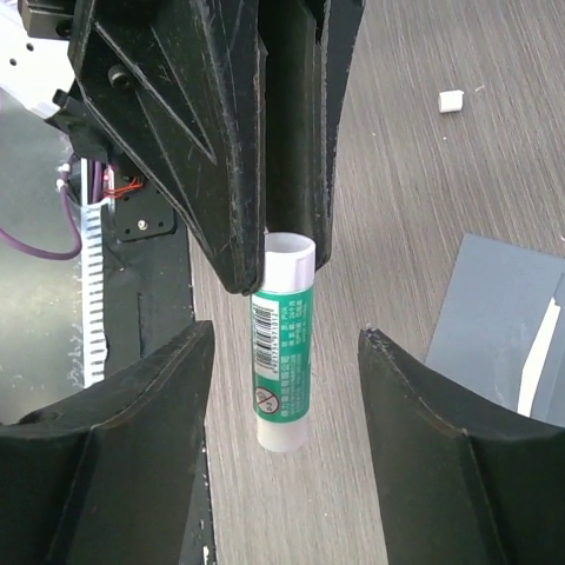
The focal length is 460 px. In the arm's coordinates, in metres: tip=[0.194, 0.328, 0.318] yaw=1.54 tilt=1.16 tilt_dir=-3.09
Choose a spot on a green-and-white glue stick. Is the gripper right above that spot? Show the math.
Green-and-white glue stick: pixel (284, 353)
Spot straight below the gripper: (283, 337)
Gap right in the image ≈ 0.002 m
Gap up in the image ≈ -0.007 m
Image right, in the arm's axes = (cos(yaw), sin(yaw)) = (cos(1.54), sin(1.54)) = (0.031, 1.000)
Image up, in the arm's axes = (-sin(yaw), cos(yaw)) = (-1.000, 0.031)
Move = gap right × image right + gap up × image up = 0.002 × (0.031, 1.000) + (-0.007) × (-1.000, 0.031) = (0.007, 0.002) m
Target = tip + move = (0.194, 0.328) + (0.007, 0.002) = (0.201, 0.330) m
Length of the move = √(0.007² + 0.002²) = 0.007 m
Lined up (within 0.02 m)? 0.007 < 0.02, so yes
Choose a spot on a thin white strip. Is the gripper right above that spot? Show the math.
Thin white strip: pixel (539, 345)
Spot straight below the gripper: (283, 337)
Gap right in the image ≈ 0.178 m
Gap up in the image ≈ 0.034 m
Image right, in the arm's axes = (cos(yaw), sin(yaw)) = (cos(1.54), sin(1.54)) = (0.031, 1.000)
Image up, in the arm's axes = (-sin(yaw), cos(yaw)) = (-1.000, 0.031)
Move = gap right × image right + gap up × image up = 0.178 × (0.031, 1.000) + 0.034 × (-1.000, 0.031) = (-0.028, 0.179) m
Target = tip + move = (0.194, 0.328) + (-0.028, 0.179) = (0.166, 0.507) m
Length of the move = √((-0.028)² + 0.179²) = 0.181 m
Lined up (within 0.02 m)? 0.181 ≥ 0.02, so no
